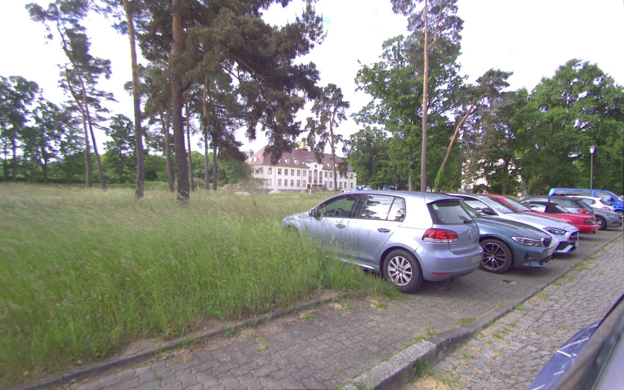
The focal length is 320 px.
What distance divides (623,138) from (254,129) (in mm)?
71567

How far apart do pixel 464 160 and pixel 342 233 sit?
51802 millimetres

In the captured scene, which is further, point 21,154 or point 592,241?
point 21,154

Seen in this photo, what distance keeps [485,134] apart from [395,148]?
1383 cm

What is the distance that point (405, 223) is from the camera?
15.9 feet

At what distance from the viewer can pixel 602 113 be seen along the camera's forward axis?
200ft

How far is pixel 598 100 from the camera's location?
56.4m

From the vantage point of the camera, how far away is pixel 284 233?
17.1ft

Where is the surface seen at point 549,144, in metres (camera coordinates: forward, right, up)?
(63.04, 47.26, 8.77)

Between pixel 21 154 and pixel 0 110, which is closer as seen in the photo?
pixel 0 110

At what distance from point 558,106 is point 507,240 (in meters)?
71.1

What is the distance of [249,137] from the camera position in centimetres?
1331

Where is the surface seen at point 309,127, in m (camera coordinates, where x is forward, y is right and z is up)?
(62.04, 0.27, 11.76)

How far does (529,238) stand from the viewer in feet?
19.8

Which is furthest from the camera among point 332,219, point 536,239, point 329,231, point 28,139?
point 28,139

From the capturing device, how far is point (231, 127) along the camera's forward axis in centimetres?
5051

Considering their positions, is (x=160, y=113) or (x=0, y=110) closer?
(x=160, y=113)

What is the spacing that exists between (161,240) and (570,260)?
8.55 metres

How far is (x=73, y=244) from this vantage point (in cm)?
324

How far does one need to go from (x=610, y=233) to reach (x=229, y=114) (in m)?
15.2

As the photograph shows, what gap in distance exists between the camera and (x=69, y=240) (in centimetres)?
306

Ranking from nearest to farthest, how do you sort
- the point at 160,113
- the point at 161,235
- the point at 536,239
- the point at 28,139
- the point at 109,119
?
the point at 161,235
the point at 536,239
the point at 160,113
the point at 109,119
the point at 28,139

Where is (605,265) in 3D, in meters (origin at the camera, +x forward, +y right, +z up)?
(7.06, 6.51, -1.55)
